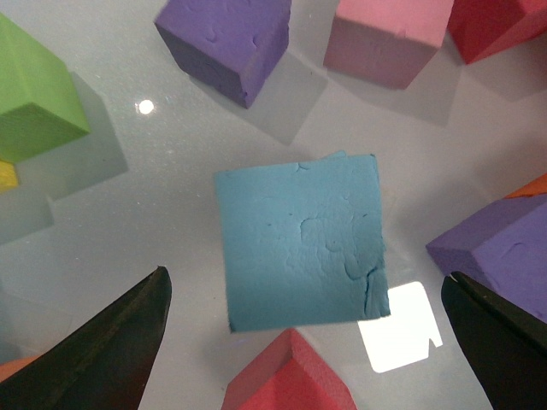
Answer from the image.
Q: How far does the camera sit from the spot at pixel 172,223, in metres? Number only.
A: 0.248
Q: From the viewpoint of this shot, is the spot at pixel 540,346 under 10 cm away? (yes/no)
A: yes
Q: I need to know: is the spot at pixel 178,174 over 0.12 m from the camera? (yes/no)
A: yes
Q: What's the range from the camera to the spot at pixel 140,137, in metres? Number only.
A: 0.253
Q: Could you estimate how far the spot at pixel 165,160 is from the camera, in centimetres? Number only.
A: 25.1
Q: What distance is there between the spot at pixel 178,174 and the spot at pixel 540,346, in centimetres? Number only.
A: 22.6
